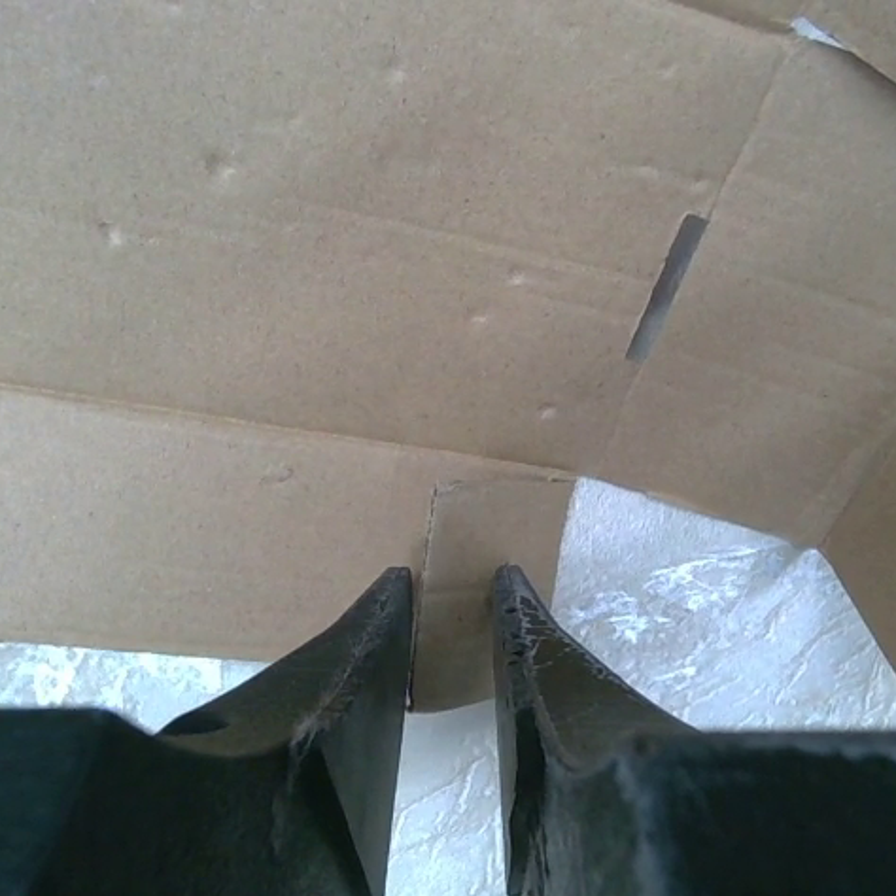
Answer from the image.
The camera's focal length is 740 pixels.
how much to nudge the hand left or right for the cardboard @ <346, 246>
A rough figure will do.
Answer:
2 centimeters left.
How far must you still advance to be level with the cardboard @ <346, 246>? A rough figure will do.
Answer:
4 centimeters.
